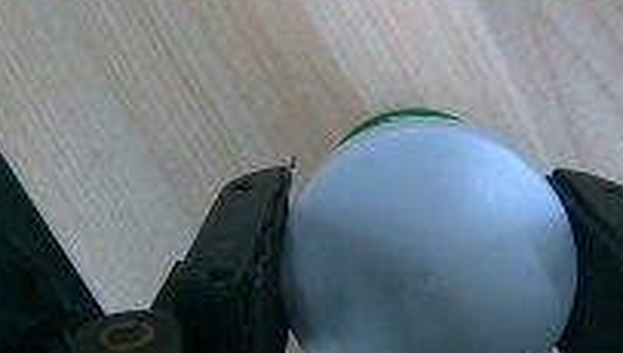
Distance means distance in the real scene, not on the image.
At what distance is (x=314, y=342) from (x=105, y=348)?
0.030 meters

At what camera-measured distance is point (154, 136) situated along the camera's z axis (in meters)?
0.174

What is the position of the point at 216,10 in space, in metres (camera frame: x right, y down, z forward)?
(-0.023, -0.041, 0.168)

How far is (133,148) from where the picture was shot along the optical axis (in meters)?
0.175

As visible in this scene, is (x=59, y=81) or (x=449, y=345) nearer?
(x=449, y=345)

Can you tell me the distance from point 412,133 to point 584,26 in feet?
0.298

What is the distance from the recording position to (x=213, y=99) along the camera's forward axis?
17.1 centimetres

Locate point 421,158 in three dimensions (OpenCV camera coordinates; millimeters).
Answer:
(15, -2, 87)

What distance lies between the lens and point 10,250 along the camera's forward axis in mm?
241

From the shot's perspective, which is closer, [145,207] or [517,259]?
[517,259]

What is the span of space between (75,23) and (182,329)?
12.4 cm

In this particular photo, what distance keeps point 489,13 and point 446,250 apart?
0.303ft

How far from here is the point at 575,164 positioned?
160 millimetres

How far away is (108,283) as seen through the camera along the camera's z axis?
0.181m

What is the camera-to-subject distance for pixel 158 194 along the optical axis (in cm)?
17.6

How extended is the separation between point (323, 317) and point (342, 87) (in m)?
0.088

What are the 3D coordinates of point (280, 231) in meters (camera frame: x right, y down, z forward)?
(-0.004, 0.008, 0.092)

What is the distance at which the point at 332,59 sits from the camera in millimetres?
165

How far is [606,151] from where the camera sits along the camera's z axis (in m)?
0.159

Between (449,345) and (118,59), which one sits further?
(118,59)

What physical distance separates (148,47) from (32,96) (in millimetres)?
34
